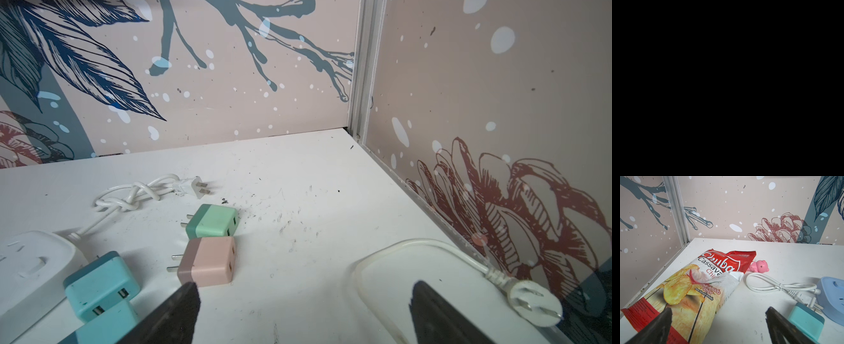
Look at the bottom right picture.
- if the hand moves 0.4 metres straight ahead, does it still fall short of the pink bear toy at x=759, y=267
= No.
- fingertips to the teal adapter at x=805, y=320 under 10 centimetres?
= No.
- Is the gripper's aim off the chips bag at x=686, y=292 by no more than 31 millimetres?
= No.
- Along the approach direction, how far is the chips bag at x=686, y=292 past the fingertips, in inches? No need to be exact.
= 3
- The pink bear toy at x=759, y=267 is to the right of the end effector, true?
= Yes.
